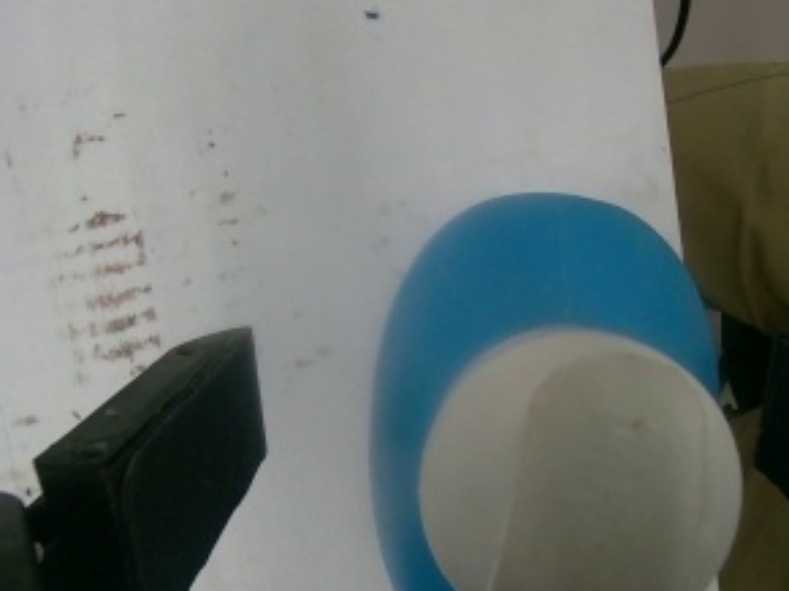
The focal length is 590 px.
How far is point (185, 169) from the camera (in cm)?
24.7
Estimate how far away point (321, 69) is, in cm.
24.3
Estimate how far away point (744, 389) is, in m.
0.473
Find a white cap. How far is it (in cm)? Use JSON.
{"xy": [578, 486], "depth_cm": 5.1}
